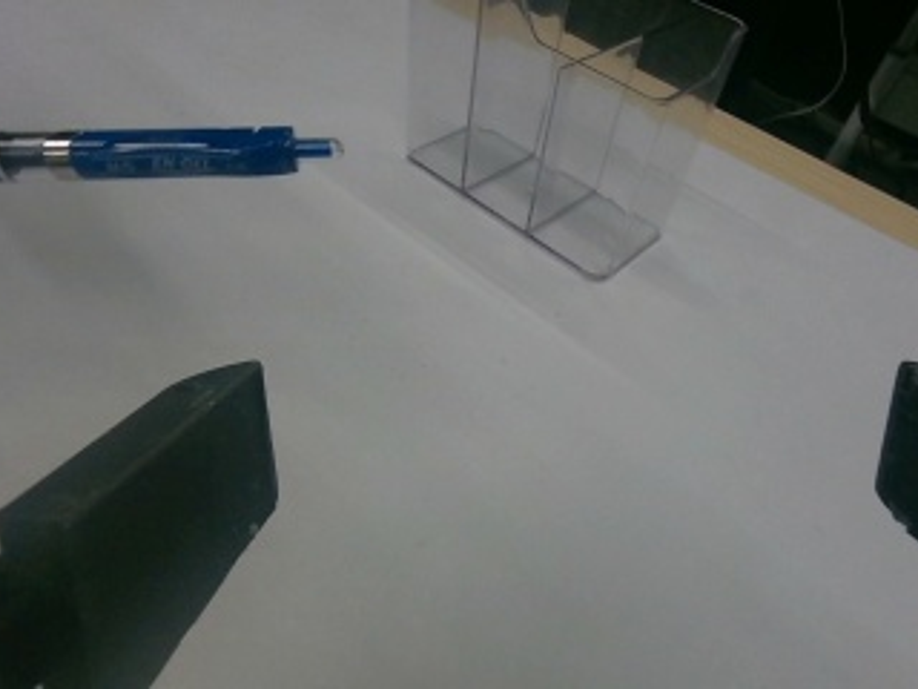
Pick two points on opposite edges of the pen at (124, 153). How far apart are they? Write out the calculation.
Actual size ≈ 1.1 cm
Edges: (124, 129), (125, 175)
Size in pixels = sqrt((125 - 124)^2 + (175 - 129)^2) = 46 px
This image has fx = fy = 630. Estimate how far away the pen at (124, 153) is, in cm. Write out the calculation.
Distance = focal length * actual size / size in pixels = 630 * 1.1 / 46 = 15.1 cm
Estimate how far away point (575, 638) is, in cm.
17.4
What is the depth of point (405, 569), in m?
0.179
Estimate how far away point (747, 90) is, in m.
1.622
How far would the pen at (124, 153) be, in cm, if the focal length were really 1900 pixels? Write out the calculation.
Distance = focal length * actual size / size in pixels = 1900 * 1.1 / 46 = 45.4 cm
